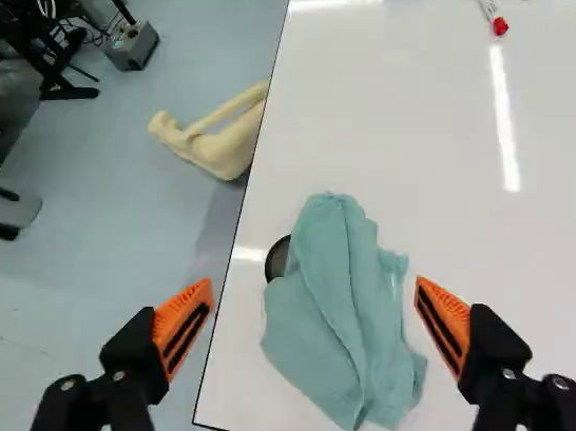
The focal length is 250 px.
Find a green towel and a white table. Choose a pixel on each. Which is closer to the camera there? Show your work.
Green towel: pixel (338, 307), depth ≈ 25.3 cm
White table: pixel (553, 238), depth ≈ 28.8 cm
Depths: 25.3 < 28.8
Closer: green towel
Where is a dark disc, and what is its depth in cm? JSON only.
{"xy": [276, 260], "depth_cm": 31.6}
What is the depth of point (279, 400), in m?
0.258
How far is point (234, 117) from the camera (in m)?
1.196
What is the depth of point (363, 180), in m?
0.345
